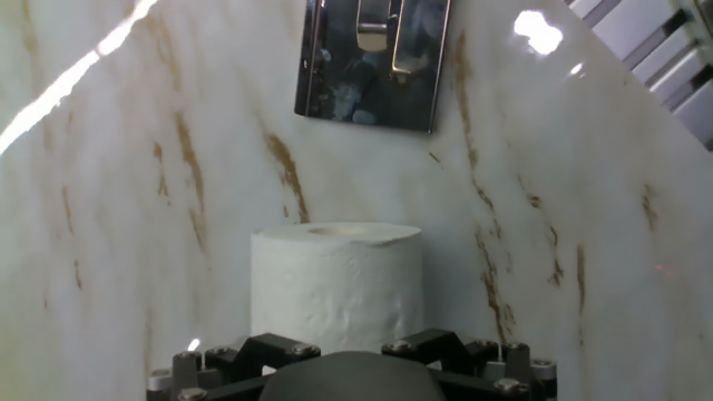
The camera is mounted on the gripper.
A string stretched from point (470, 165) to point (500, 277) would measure 8.4 centimetres.
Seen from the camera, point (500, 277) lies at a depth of 36.5 centimetres.
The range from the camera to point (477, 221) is 36.5 centimetres.
